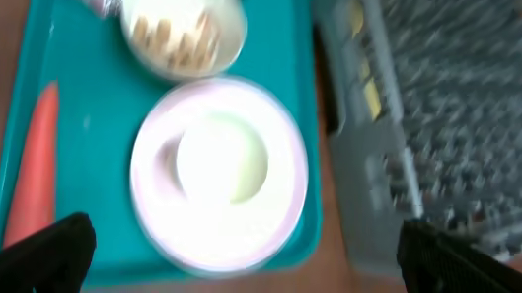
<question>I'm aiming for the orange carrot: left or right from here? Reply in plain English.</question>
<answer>I'm going with left.</answer>
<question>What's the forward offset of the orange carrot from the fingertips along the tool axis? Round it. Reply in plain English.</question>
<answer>0.11 m along the approach axis.</answer>
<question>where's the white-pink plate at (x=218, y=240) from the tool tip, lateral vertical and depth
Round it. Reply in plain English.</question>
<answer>0.03 m to the left, 0.17 m down and 0.16 m forward to reach the white-pink plate.</answer>
